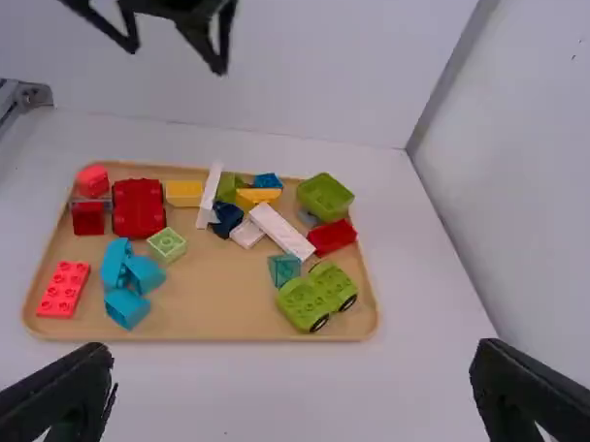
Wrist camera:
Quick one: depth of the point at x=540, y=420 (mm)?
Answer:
70 millimetres.
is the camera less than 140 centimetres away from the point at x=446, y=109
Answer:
Yes.
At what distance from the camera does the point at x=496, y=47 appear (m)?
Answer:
0.57 metres.
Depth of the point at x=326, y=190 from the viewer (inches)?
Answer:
22 inches.
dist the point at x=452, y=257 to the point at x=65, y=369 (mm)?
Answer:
577 millimetres.
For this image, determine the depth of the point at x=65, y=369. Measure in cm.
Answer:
8 centimetres.
